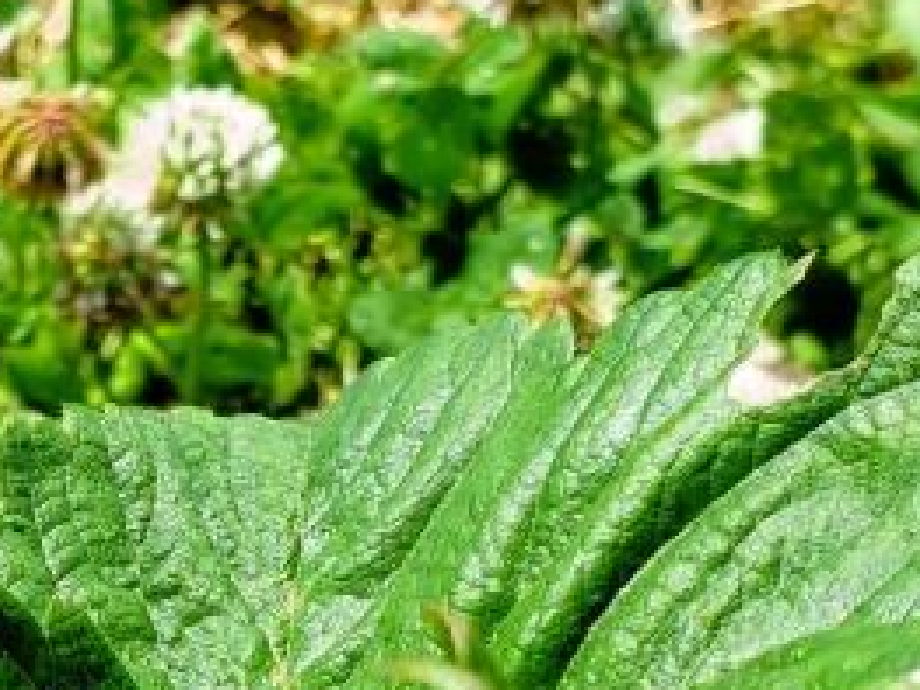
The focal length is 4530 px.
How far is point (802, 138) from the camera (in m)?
0.589
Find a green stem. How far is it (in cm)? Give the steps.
Position in the image: (201, 316)
Opposite edges: (194, 404), (201, 222)
Apparent size = sqrt((201 - 194)^2 + (404 - 222)^2) = 182 px
Real size ≈ 2.1 cm
Depth = focal length * real size / apparent size = 4530 * 2.1 / 182 = 52.3 cm
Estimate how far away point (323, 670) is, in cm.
30.3
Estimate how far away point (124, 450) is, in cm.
31.4
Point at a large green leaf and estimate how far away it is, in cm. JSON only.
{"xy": [285, 590], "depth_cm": 30.8}
